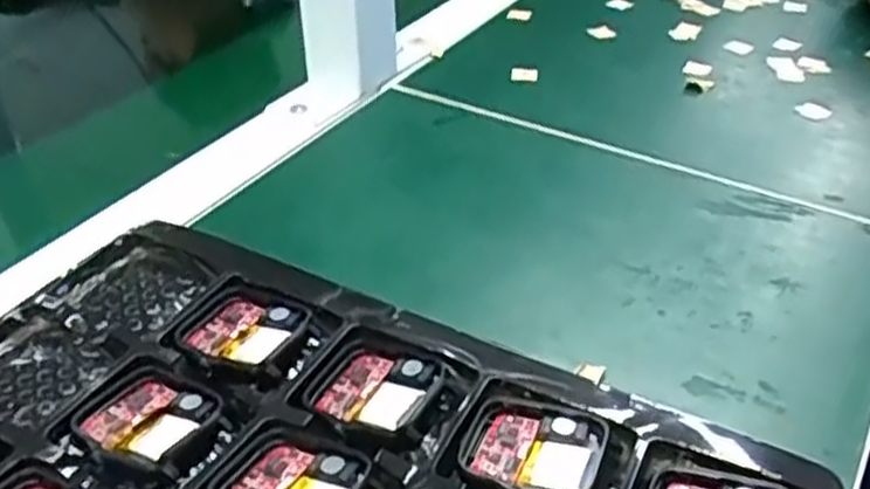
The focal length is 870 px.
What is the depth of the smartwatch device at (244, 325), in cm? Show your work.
Opposite edges: (185, 333), (301, 333)
Real size: about 4.2 cm
Size in the image = 301 - 185 = 116 px
Depth = focal length * real size / size in the image = 870 * 4.2 / 116 = 31.5 cm
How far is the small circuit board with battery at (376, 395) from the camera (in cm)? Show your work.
Opposite edges: (314, 407), (437, 367)
Real size: about 4.3 cm
Size in the image = sqrt((437 - 314)^2 + (407 - 367)^2) = 129 px
Depth = focal length * real size / size in the image = 870 * 4.3 / 129 = 29.0 cm
